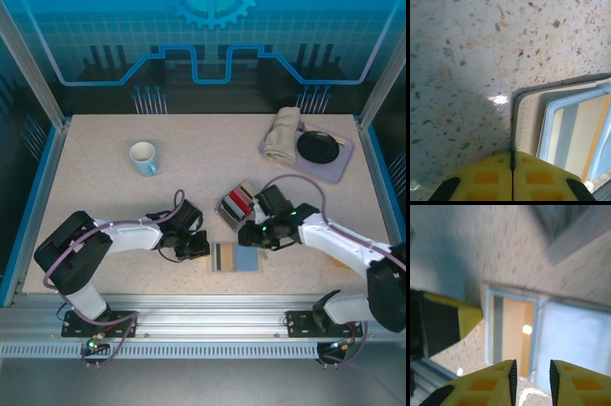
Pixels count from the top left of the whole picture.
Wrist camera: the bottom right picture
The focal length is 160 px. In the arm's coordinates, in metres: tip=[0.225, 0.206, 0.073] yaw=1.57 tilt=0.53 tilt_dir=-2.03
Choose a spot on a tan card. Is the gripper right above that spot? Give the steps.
Tan card: pixel (514, 331)
Going straight down, the gripper lands at: (568, 328)
Error right in the image ≈ -0.060 m
Error up in the image ≈ -0.012 m
Image right, in the arm's axes = (cos(yaw), sin(yaw)) = (cos(1.57), sin(1.57)) = (0.001, 1.000)
Image up, in the arm's axes = (-sin(yaw), cos(yaw)) = (-1.000, 0.001)
Move = error right × image right + error up × image up = -0.060 × (0.001, 1.000) + (-0.012) × (-1.000, 0.001) = (0.012, -0.060) m
Target = tip + move = (0.225, 0.206) + (0.012, -0.060) = (0.237, 0.146) m
Distance to move = √(0.012² + (-0.060)²) = 0.061 m
Lined up (within 0.02 m)? 0.061 ≥ 0.02, so no
